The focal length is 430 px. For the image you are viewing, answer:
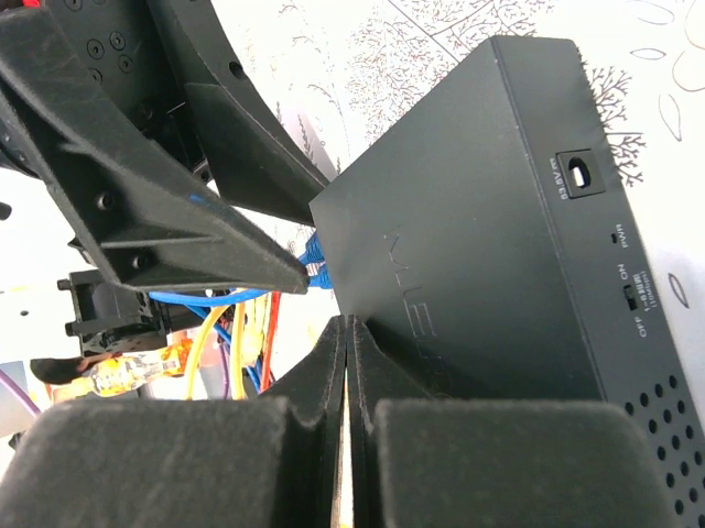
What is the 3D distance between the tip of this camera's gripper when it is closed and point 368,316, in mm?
11

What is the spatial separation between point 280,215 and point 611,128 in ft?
0.467

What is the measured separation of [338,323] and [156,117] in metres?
0.117

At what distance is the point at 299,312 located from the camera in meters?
0.280

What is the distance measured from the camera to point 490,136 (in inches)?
3.29

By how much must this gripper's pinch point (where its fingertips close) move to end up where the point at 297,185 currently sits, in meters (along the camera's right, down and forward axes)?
(-0.022, -0.055, 0.036)

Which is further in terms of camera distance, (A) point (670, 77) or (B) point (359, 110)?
(B) point (359, 110)

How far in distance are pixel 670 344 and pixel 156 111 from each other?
0.609 ft

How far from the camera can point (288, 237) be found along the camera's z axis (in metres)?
0.265

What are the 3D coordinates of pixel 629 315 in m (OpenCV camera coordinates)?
(0.052, 0.009, 0.081)

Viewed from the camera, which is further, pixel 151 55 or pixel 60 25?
pixel 151 55

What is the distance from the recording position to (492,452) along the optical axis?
31 mm

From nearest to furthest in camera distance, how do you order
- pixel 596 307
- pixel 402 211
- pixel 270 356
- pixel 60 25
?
pixel 596 307 < pixel 402 211 < pixel 60 25 < pixel 270 356

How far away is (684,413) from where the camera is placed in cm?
8.3

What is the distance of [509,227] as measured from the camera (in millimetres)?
84

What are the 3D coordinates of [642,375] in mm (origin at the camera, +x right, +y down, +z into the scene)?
(53, 20, 79)

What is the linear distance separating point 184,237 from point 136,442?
0.135 m

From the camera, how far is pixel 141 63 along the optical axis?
16.4cm

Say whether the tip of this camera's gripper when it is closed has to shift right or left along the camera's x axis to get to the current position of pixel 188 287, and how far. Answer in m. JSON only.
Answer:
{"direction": "left", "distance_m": 0.064}

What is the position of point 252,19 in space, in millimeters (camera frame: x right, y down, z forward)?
(-56, -140, 241)

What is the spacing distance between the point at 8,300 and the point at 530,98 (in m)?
0.444

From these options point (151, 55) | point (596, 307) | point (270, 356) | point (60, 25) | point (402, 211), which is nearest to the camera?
point (596, 307)

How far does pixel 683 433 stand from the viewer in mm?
82

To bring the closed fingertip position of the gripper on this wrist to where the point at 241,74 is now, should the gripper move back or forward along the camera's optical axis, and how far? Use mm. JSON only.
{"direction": "forward", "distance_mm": 31}

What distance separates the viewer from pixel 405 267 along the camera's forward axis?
0.118 metres

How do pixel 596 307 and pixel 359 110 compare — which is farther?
pixel 359 110

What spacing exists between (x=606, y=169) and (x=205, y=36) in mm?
153
